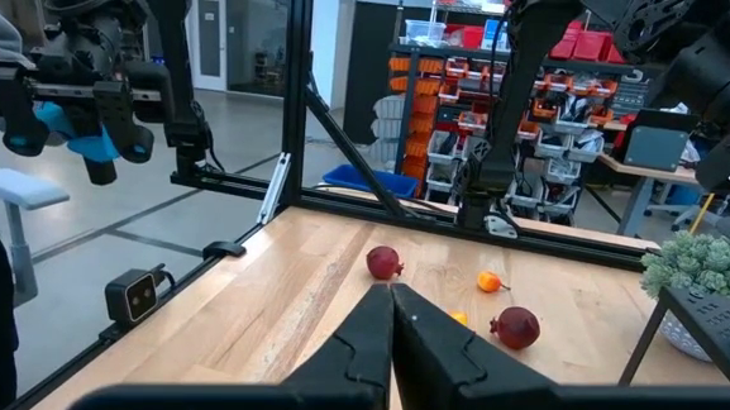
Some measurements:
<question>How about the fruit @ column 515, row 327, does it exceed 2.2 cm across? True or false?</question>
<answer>True.</answer>
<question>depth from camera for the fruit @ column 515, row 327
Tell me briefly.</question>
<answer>Roughly 47.1 cm.</answer>
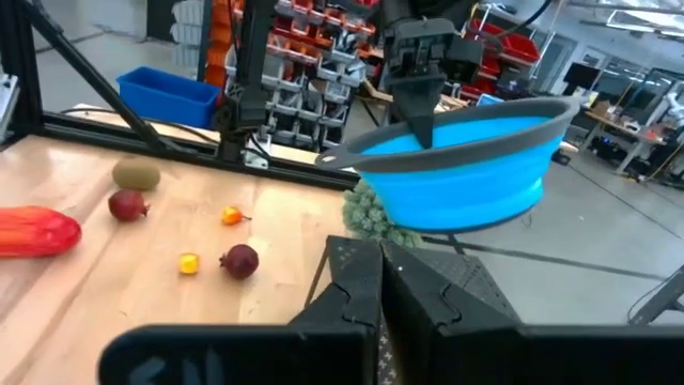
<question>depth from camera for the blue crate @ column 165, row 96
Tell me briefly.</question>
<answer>Roughly 204.9 cm.</answer>
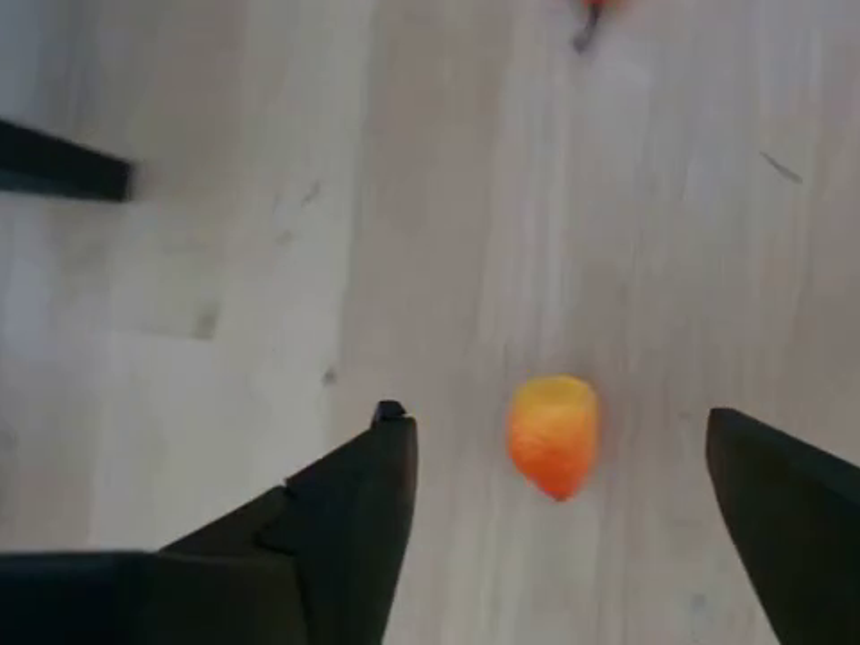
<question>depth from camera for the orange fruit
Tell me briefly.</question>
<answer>Roughly 15.6 cm.</answer>
